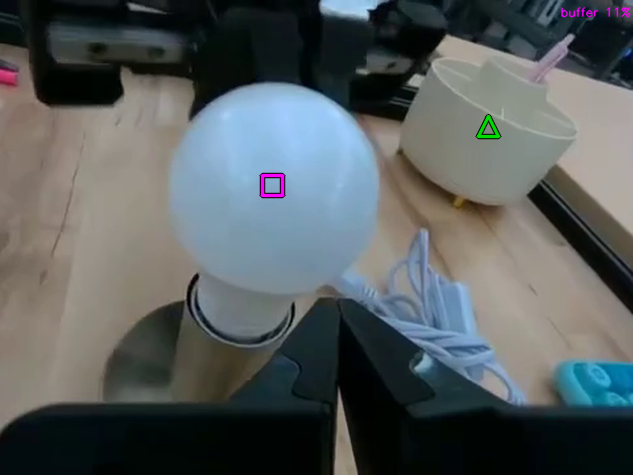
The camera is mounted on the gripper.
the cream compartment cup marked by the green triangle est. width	5.6 in
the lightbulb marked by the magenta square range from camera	4.1 in
